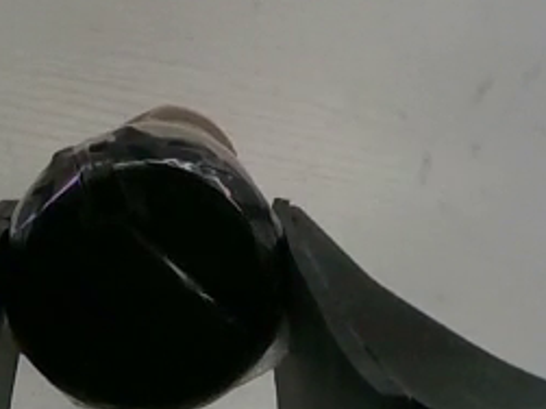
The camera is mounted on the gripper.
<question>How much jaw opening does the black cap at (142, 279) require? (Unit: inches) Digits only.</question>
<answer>1.6</answer>
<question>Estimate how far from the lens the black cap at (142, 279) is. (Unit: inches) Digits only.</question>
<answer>4.7</answer>
